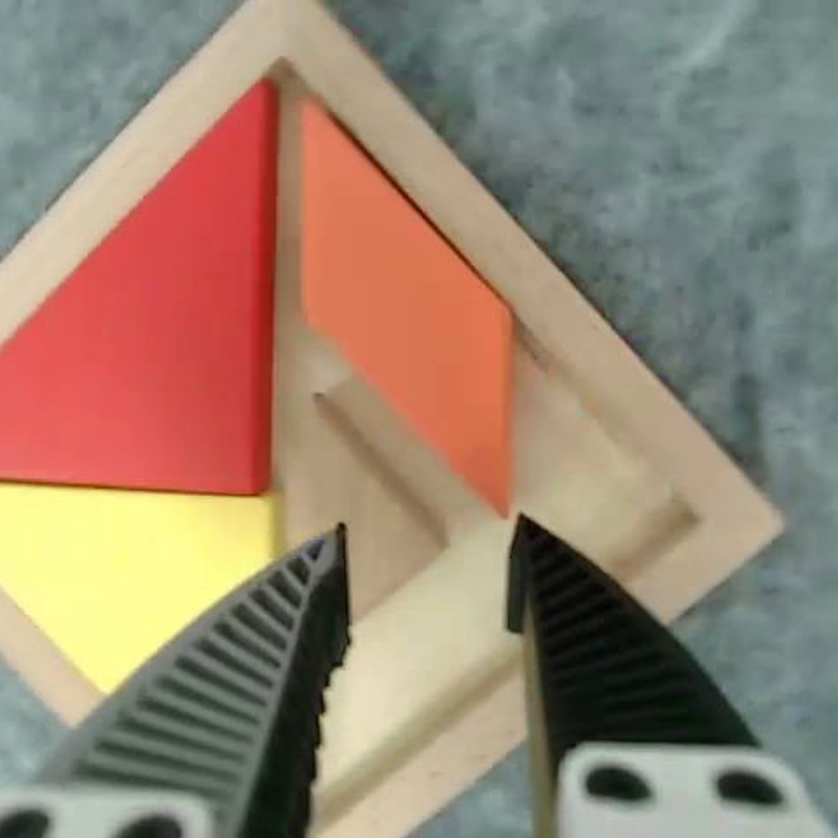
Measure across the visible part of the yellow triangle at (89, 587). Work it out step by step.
Real span ≈ 3.7 cm
Endpoints: (85, 675), (95, 489)
Apparent span = sqrt((95 - 85)^2 + (675 - 489)^2) = 186 px
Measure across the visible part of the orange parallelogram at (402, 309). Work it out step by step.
Real span ≈ 2.7 cm
Endpoints: (347, 360), (460, 256)
Apparent span = sqrt((460 - 347)^2 + (360 - 256)^2) = 154 px
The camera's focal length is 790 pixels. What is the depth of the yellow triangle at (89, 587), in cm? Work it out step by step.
Distance from the camera = focal length * real span / apparent span = 790 * 3.7 / 186 = 15.7 cm
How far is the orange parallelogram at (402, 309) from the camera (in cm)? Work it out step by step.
Distance from the camera = focal length * real span / apparent span = 790 * 2.7 / 154 = 13.9 cm
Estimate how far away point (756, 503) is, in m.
0.132
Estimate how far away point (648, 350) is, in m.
0.138
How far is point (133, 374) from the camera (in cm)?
14.1
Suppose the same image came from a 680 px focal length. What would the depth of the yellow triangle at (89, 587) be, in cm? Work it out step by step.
Distance from the camera = focal length * real span / apparent span = 680 * 3.7 / 186 = 13.5 cm
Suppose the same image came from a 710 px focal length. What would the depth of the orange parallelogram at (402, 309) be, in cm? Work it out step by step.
Distance from the camera = focal length * real span / apparent span = 710 * 2.7 / 154 = 12.4 cm
